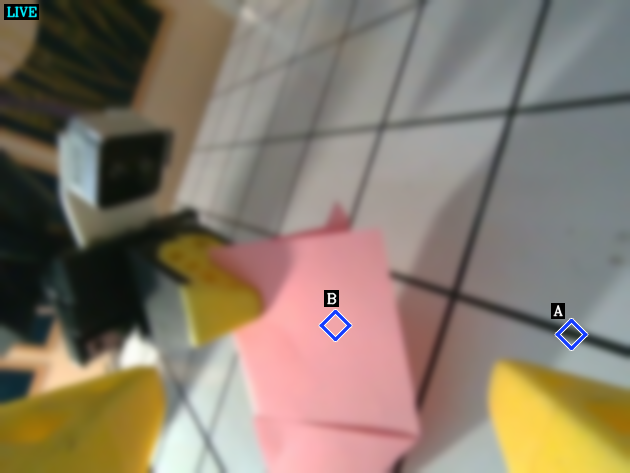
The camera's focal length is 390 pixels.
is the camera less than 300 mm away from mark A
Yes.
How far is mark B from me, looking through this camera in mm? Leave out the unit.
177
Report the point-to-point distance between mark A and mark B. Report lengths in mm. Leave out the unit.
95
